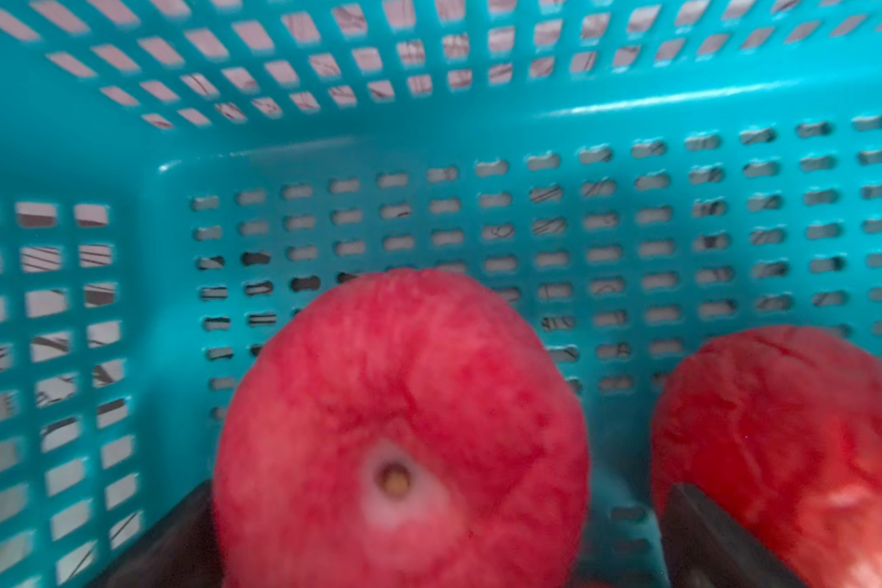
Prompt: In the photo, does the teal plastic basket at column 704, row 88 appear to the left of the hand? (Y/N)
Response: N.

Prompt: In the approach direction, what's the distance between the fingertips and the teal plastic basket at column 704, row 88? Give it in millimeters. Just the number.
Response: 72

